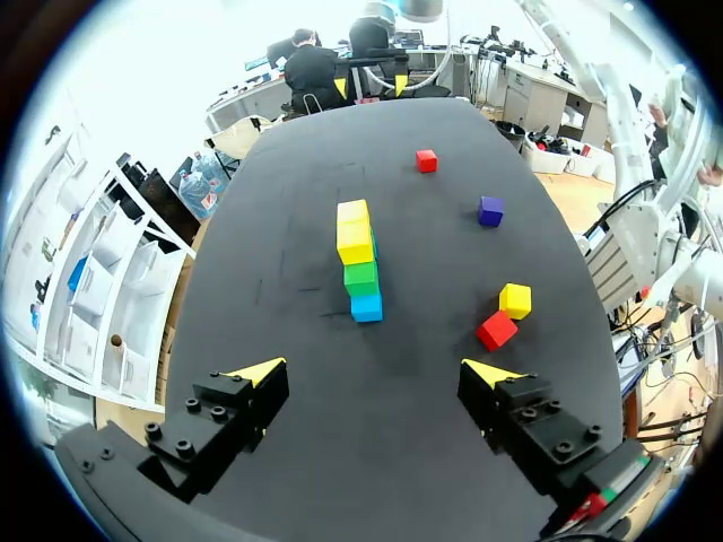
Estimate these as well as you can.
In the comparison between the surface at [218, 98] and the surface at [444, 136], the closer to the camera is the surface at [444, 136].
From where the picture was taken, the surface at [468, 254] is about 29.6 cm away.
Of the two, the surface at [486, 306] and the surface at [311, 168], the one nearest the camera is the surface at [486, 306].
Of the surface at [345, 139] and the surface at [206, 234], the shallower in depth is the surface at [206, 234].
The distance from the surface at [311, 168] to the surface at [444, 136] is 30.5 cm.
